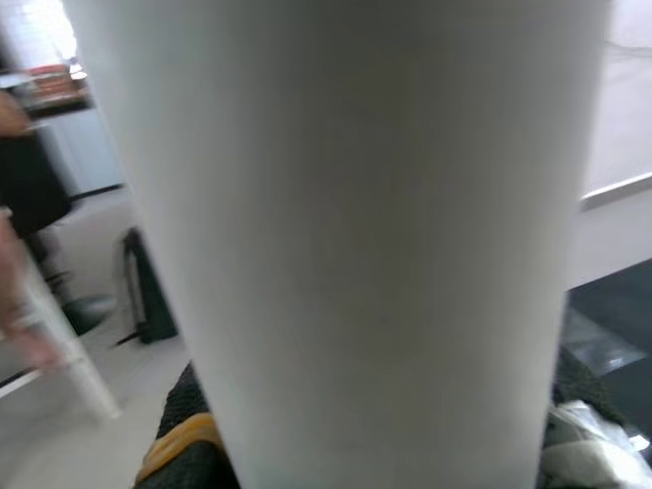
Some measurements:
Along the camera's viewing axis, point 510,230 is 2 in out.
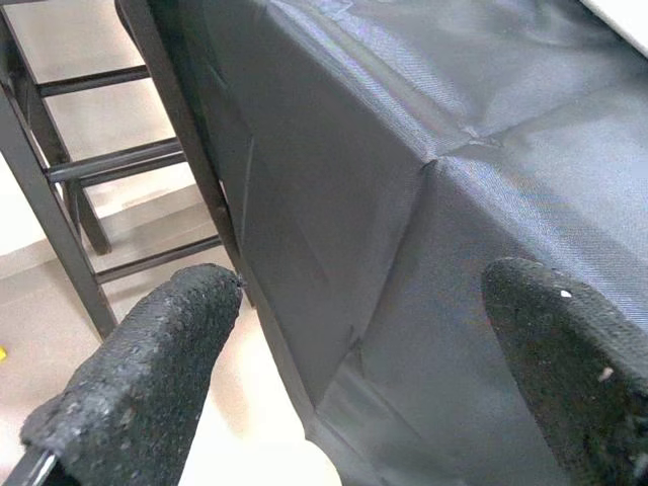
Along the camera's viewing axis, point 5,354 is 31 in out.
